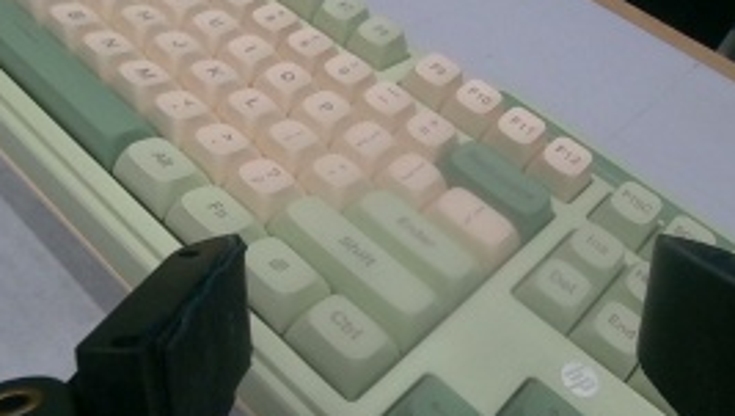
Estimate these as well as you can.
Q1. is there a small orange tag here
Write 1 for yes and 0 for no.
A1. 0

